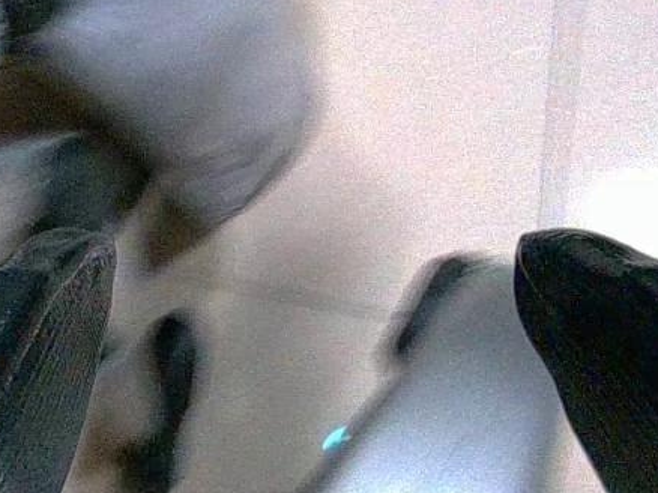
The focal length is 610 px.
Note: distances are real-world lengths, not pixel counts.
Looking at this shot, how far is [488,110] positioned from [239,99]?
0.305 meters

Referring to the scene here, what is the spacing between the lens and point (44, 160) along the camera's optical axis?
15.42 inches

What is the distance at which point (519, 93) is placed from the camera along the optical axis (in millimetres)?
715

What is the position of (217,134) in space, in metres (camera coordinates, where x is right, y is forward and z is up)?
(-0.111, 0.589, 0.110)

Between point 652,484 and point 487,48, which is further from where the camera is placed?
point 487,48

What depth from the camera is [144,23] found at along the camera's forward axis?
44.2 cm

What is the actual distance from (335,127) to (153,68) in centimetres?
30.2

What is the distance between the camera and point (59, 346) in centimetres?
7.4

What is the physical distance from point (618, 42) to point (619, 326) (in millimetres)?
743

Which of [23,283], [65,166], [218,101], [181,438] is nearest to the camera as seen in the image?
[23,283]

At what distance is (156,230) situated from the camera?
2.410ft

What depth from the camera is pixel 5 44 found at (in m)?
0.349

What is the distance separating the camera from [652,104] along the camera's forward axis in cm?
68.9

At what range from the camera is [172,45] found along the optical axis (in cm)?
46.9

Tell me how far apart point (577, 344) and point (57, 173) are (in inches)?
15.19

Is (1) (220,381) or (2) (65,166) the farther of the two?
(1) (220,381)

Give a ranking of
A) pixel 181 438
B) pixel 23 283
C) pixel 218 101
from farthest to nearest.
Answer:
pixel 181 438 → pixel 218 101 → pixel 23 283

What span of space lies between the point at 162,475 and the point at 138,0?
459 millimetres

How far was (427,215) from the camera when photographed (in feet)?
2.255

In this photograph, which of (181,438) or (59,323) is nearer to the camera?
(59,323)

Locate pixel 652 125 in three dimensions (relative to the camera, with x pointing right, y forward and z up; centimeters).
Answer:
(34.7, 68.3, 13.2)

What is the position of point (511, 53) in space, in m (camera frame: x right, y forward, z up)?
(0.216, 0.731, 0.230)

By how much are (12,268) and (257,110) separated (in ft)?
1.822
